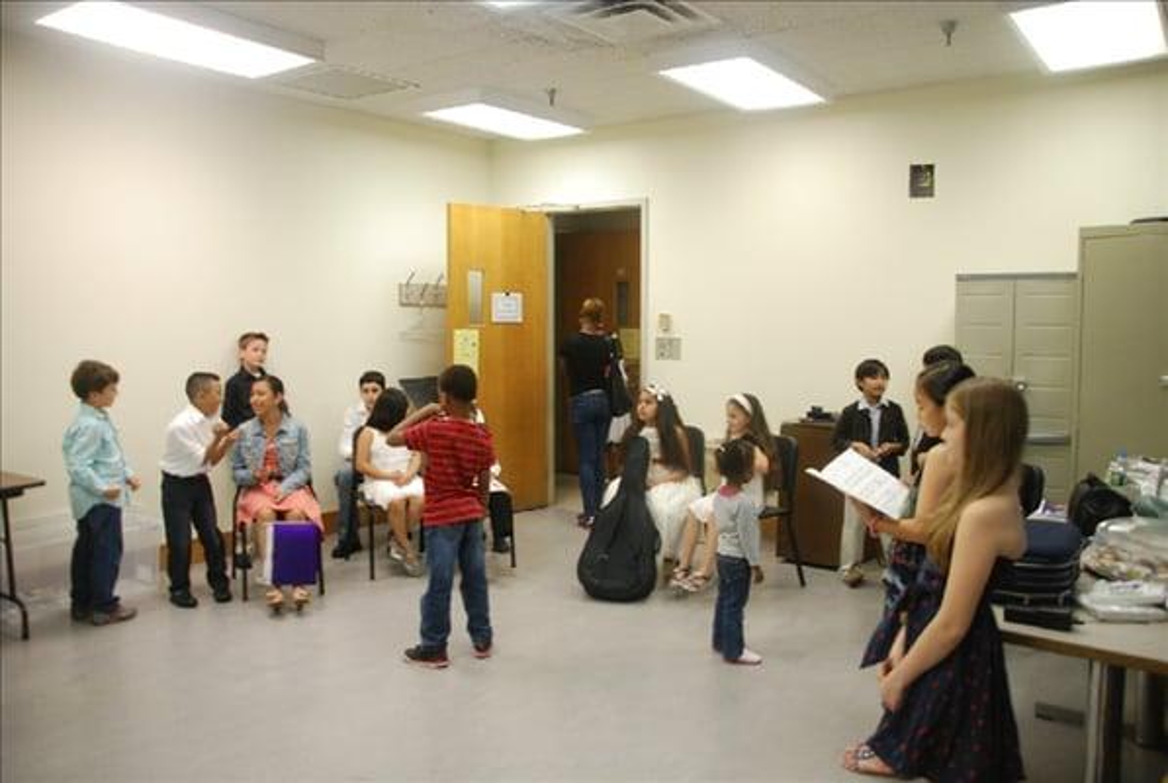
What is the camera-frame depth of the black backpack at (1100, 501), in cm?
328.7
